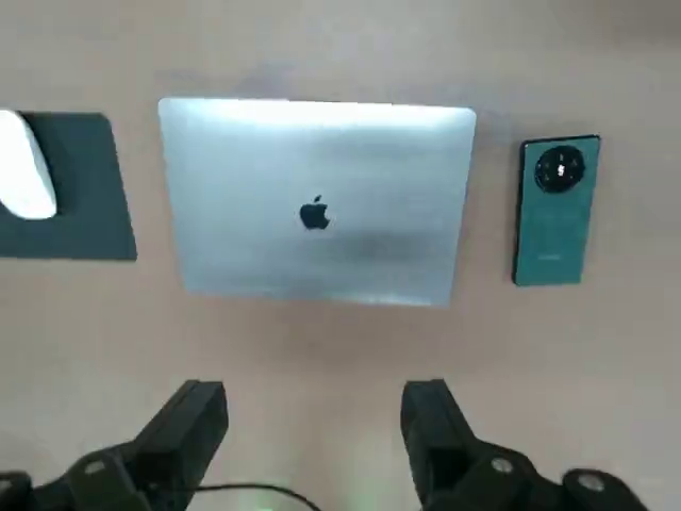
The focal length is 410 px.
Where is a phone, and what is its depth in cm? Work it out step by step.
Location: (559, 167)
Opposite edges: (552, 283), (561, 139)
Size in the image = sqrt((561 - 552)^2 + (283 - 139)^2) = 144 px
True size ≈ 15.0 cm
Distance = focal length * true size / size in the image = 410 * 15.0 / 144 = 42.7 cm
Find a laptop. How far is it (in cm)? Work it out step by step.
Location: (303, 199)
Opposite edges: (169, 195), (463, 207)
Size in the image = sqrt((463 - 169)^2 + (207 - 195)^2) = 294 px
True size ≈ 30.7 cm
Distance = focal length * true size / size in the image = 410 * 30.7 / 294 = 42.8 cm
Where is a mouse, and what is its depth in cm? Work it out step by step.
Location: (27, 188)
Opposite edges: (28, 126), (28, 219)
Size in the image = 219 - 126 = 93 px
True size ≈ 10.1 cm
Distance = focal length * true size / size in the image = 410 * 10.1 / 93 = 44.5 cm
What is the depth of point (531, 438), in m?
0.543
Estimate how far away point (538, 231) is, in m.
0.418
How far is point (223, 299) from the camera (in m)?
0.489
